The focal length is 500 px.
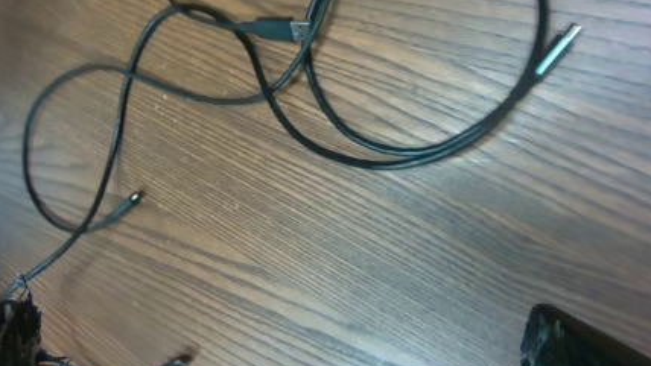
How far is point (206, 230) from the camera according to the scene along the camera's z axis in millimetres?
344

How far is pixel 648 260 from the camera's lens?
0.797 ft

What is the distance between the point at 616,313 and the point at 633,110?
0.097 meters

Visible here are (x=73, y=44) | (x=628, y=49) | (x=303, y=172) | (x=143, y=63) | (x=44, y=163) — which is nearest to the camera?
(x=628, y=49)

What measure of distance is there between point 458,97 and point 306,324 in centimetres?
16.7

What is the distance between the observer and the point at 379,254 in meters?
0.295

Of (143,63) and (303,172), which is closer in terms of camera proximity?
(303,172)

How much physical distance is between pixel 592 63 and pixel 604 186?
0.059 metres

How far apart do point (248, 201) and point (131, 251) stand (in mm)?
117

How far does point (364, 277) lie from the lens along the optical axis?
0.300 metres

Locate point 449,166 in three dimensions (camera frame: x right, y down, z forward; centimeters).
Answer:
(6.7, -1.0, 27.4)

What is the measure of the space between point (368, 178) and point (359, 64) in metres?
0.067

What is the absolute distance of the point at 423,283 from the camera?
28.7cm

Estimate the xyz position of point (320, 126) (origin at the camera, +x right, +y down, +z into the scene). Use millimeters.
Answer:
(-4, -35, 302)

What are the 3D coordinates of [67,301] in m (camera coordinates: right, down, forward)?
(-0.220, 0.101, 0.411)

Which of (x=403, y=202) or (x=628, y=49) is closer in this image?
(x=628, y=49)

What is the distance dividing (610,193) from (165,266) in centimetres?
28.5

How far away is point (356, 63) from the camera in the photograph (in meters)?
0.289

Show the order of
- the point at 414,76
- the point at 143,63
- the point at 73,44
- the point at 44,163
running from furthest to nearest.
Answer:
the point at 44,163, the point at 73,44, the point at 143,63, the point at 414,76

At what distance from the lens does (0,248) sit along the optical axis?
44.4cm

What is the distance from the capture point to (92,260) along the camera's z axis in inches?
15.54

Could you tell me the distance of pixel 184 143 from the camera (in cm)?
34.5

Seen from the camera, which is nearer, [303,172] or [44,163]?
[303,172]
